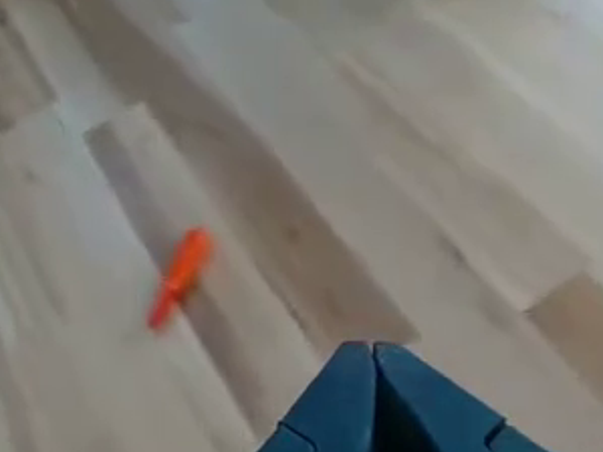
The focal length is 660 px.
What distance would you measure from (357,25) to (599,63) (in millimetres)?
147

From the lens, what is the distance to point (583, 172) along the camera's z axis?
33.3cm

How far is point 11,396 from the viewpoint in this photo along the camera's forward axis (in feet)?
1.058

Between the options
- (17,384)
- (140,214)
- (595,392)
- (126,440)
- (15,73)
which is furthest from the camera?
(15,73)

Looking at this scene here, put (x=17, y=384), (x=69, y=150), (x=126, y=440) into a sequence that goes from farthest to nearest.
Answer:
(x=69, y=150) → (x=17, y=384) → (x=126, y=440)

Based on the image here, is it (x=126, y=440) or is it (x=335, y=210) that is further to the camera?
(x=335, y=210)

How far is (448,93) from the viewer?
0.378 m

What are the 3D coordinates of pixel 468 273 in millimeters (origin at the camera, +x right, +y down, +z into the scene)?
(81, 23, 314)

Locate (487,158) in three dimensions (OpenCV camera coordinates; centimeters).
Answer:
(9.9, -3.6, 34.9)

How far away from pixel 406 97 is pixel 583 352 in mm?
174

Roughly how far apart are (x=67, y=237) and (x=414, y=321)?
19.9cm

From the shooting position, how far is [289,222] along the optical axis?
0.349 metres

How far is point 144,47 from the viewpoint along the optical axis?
447mm

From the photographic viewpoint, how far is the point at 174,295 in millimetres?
334

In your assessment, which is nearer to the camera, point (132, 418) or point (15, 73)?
point (132, 418)

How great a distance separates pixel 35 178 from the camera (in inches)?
15.73

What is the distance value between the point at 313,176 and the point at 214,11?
0.537 feet

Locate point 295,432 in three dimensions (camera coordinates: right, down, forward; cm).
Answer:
(-0.1, 2.3, 7.2)

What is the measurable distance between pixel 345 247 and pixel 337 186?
39mm

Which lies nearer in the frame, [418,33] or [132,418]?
[132,418]

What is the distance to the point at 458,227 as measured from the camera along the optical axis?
1.081ft

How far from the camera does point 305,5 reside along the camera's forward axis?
0.441 metres

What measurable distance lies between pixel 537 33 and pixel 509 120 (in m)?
0.069
